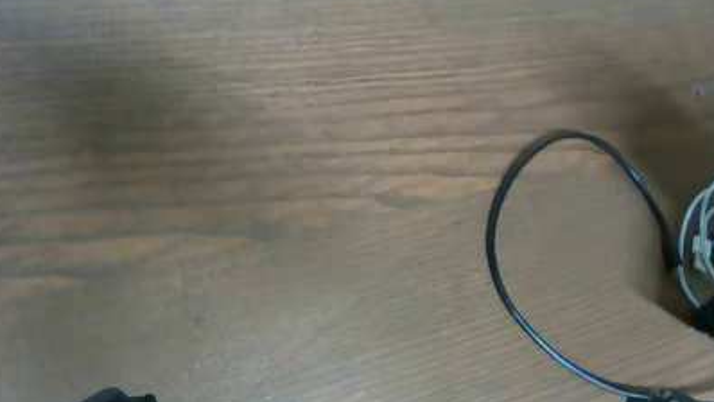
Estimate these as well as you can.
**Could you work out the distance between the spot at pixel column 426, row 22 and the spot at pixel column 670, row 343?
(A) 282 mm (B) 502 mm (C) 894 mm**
(A)

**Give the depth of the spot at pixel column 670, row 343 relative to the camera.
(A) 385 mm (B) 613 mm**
(A)

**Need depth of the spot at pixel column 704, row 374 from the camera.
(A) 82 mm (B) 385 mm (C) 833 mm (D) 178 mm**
(B)

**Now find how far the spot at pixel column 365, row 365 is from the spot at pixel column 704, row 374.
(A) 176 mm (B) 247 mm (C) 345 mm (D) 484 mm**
(B)

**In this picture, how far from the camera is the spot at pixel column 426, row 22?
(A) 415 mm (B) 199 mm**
(A)

